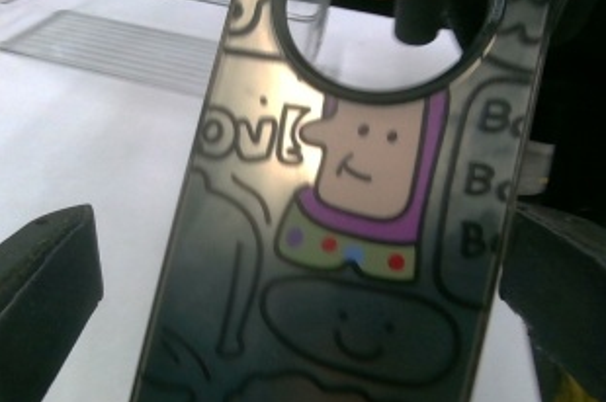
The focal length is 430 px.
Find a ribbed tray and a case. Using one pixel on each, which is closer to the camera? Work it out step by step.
Ribbed tray: at (114, 41), depth ≈ 35.7 cm
Case: at (311, 348), depth ≈ 10.3 cm
Compare the depths: 10.3 < 35.7
Answer: case
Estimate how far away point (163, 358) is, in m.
0.11
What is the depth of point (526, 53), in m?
0.10
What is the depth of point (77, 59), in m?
0.33
